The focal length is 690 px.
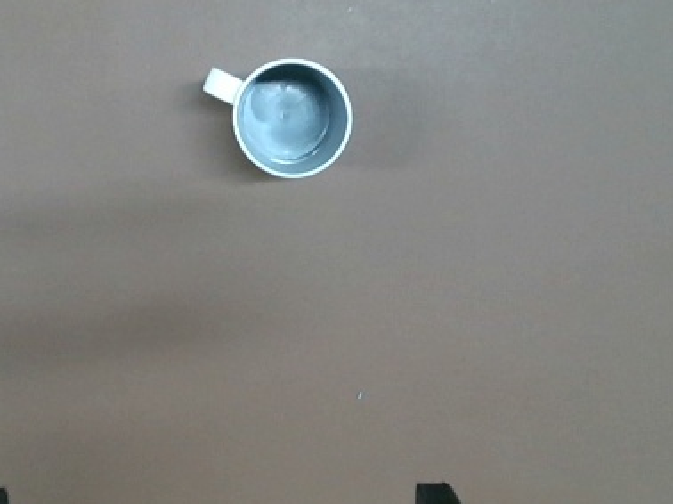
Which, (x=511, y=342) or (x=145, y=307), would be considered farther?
(x=511, y=342)

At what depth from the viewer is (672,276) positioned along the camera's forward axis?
634 millimetres

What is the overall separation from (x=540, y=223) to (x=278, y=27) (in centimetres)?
27.6

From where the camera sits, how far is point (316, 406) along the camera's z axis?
62.7cm

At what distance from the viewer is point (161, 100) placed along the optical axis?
55.5 centimetres

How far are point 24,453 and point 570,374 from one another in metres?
0.50

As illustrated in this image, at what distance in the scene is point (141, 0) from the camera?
53.7 cm

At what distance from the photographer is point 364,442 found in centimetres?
63.9

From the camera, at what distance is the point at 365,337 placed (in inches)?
24.30

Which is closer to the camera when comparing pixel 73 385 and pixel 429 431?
pixel 73 385

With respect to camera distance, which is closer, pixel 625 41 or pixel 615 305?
pixel 625 41

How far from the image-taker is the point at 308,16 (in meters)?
0.55

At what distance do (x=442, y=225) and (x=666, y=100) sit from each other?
21.0 cm

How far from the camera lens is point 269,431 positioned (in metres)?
0.63

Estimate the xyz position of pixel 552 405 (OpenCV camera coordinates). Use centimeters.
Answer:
(19.4, 13.9, 64.9)

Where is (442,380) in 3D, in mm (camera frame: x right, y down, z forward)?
(93, 115, 633)

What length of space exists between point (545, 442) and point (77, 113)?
50.9 cm

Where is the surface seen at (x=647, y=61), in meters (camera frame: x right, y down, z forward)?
(0.253, -0.156, 0.591)

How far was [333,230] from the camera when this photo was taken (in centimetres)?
59.4

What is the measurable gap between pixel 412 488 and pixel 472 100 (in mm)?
355

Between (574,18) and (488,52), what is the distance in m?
0.07
